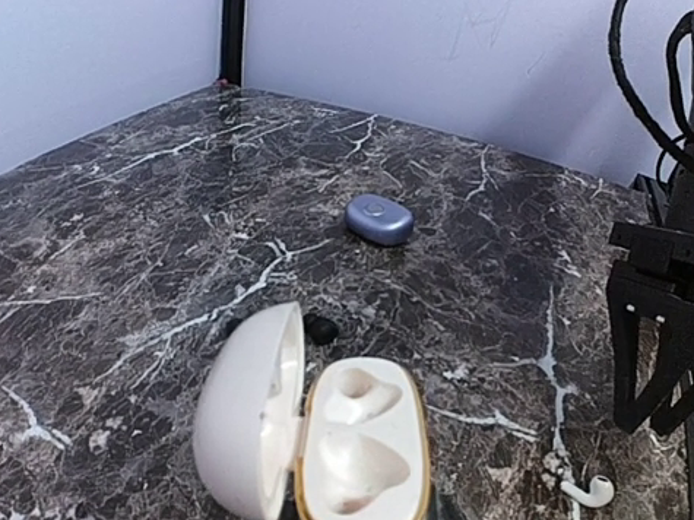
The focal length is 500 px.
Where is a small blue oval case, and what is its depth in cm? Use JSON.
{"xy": [382, 221], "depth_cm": 42.7}
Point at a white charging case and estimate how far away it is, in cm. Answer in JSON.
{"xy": [355, 452], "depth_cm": 8.4}
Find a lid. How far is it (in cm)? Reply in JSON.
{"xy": [249, 422], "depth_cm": 7.0}
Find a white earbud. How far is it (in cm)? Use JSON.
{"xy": [599, 495], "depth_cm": 23.8}
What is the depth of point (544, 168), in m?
0.636
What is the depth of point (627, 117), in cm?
64.7
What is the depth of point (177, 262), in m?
0.383
